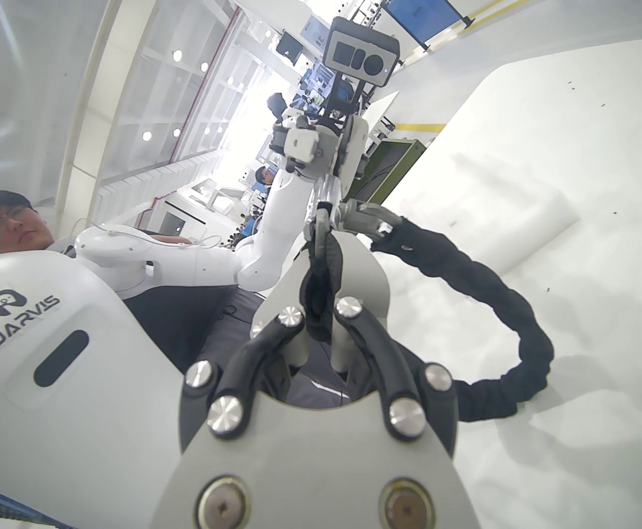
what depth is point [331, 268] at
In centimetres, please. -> About 11.0 cm.
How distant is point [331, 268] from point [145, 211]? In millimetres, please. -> About 6717 mm.
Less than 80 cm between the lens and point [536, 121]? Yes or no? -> Yes.
